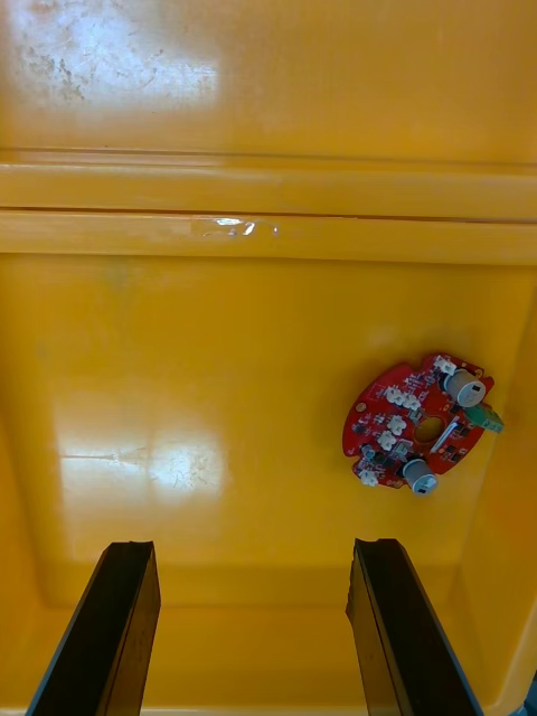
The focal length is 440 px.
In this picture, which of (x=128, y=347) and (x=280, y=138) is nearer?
(x=280, y=138)

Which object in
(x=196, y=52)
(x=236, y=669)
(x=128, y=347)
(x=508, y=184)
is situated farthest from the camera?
(x=236, y=669)

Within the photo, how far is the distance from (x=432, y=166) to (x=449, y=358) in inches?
3.89

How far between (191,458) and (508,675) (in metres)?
0.23

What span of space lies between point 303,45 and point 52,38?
0.359 ft

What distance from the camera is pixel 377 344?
24.5cm

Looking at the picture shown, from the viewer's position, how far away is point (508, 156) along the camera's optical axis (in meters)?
0.21

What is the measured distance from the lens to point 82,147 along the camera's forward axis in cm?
20.5

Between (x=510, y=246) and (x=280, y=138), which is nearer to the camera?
(x=510, y=246)

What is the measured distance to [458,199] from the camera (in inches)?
6.11

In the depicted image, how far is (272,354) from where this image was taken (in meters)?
0.25

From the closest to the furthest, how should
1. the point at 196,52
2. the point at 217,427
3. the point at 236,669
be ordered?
the point at 196,52 → the point at 217,427 → the point at 236,669

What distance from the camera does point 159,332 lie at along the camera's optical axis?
24.1 cm

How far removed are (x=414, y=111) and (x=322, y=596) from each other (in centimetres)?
31.8

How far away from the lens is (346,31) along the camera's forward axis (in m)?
0.19

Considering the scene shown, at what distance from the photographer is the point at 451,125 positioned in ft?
0.67

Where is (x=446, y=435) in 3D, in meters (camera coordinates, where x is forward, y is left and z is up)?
(0.262, -0.113, -0.053)

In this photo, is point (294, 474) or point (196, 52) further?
point (294, 474)

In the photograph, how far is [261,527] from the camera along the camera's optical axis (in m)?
0.29

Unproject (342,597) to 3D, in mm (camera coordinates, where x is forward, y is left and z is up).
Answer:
(323, -63, -186)

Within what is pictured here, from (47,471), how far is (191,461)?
0.09 meters

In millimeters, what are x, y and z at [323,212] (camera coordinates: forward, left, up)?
(156, -24, 48)

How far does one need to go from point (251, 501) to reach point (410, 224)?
20.3 cm
